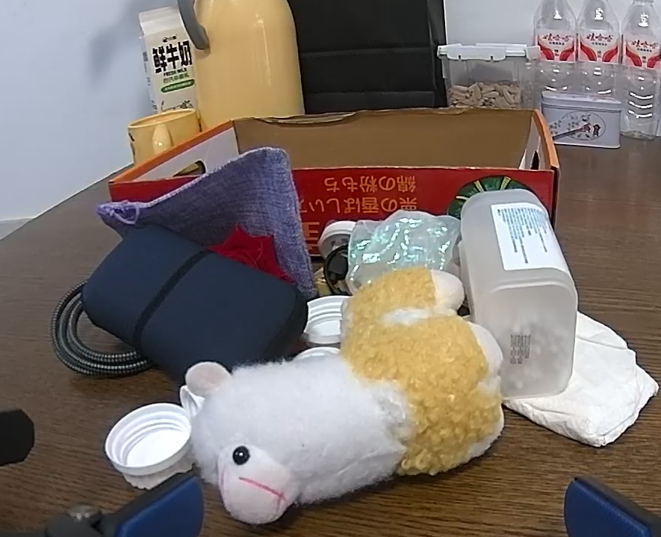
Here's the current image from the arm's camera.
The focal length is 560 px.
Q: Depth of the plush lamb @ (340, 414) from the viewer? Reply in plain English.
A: Judging by eye, the plush lamb @ (340, 414) is 7.2 inches from the camera.
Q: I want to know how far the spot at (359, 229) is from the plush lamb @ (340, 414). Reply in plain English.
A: The distance separating the spot at (359, 229) and the plush lamb @ (340, 414) is roughly 5.4 inches.
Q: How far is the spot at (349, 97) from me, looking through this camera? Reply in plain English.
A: The spot at (349, 97) sits 30.7 inches from the camera.
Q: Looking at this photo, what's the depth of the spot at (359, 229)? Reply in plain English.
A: The depth of the spot at (359, 229) is 11.9 inches.
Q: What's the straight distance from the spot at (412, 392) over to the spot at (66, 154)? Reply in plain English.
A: A string stretched from the spot at (412, 392) to the spot at (66, 154) would measure 47.4 inches.
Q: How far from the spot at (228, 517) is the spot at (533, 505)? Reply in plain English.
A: The spot at (533, 505) and the spot at (228, 517) sit about 4.7 inches from each other.
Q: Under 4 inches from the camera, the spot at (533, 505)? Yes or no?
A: no
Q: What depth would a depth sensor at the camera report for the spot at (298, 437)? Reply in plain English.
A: The distance between the camera and the spot at (298, 437) comes out to 7.2 inches.
